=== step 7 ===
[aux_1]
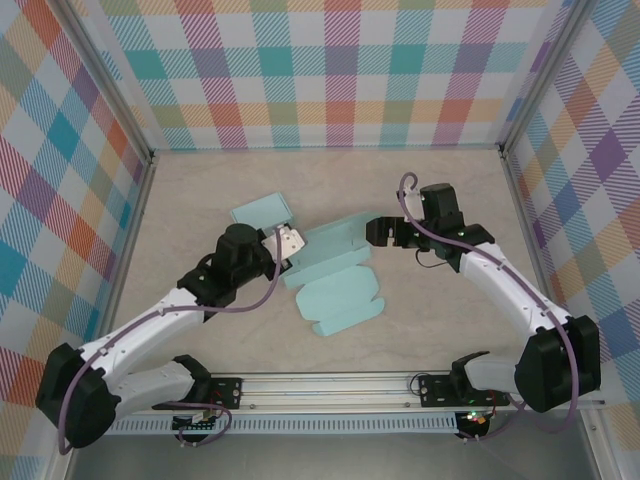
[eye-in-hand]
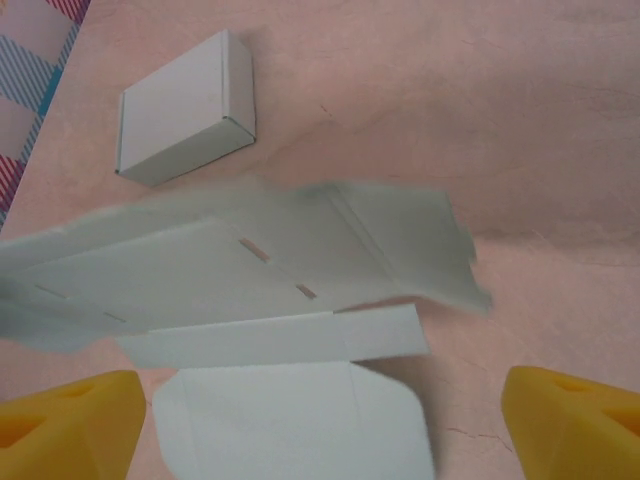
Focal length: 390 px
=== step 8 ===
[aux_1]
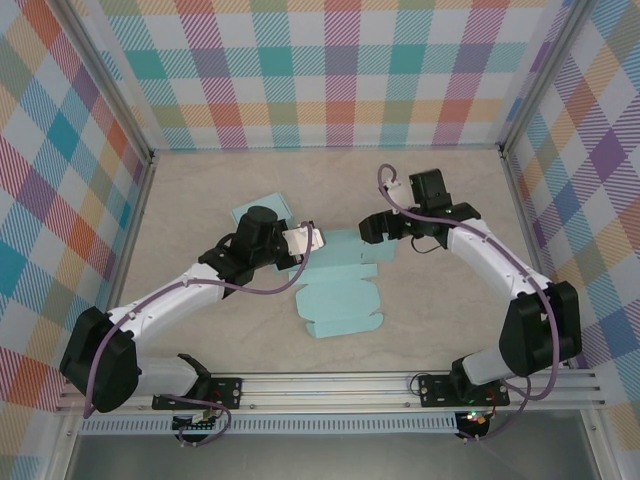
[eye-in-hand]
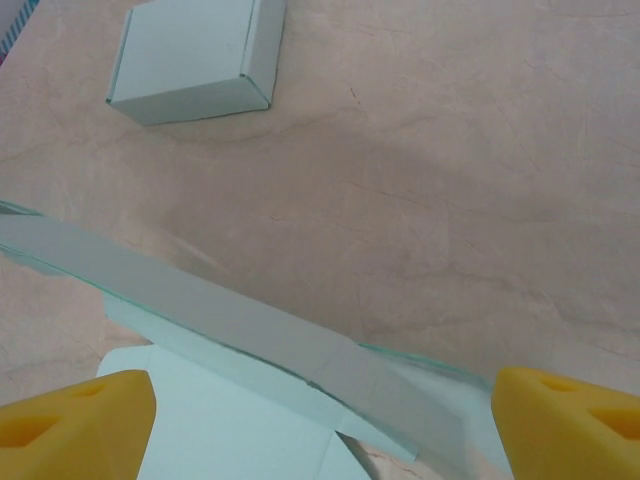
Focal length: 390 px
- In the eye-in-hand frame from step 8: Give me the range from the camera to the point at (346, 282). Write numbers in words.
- twenty-seven centimetres
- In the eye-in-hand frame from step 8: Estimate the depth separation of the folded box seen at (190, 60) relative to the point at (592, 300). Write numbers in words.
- eleven centimetres
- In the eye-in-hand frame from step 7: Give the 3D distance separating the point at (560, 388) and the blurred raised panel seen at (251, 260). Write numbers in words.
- thirteen centimetres
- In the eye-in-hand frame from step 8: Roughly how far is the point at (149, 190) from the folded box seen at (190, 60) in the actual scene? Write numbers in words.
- twelve centimetres
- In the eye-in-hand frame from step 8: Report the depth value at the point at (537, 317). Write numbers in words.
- twenty-two centimetres
